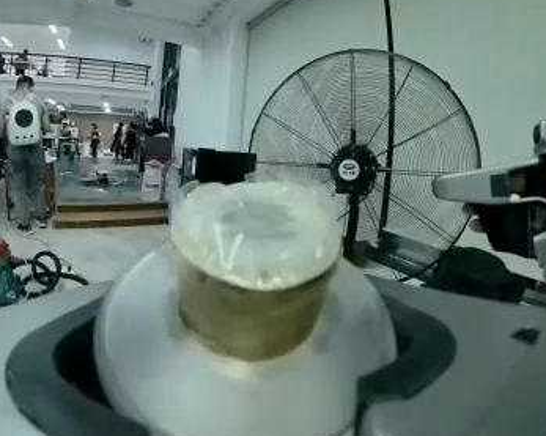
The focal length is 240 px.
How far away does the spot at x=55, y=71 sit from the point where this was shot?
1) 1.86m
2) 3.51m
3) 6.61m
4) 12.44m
2

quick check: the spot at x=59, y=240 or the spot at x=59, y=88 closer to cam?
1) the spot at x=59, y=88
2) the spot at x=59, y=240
2

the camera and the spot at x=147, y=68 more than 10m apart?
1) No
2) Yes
1

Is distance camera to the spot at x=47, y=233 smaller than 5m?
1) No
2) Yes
2

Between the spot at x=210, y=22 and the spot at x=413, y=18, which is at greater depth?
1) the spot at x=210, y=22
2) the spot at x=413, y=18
1

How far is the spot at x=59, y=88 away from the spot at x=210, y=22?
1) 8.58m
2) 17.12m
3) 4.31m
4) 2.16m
3

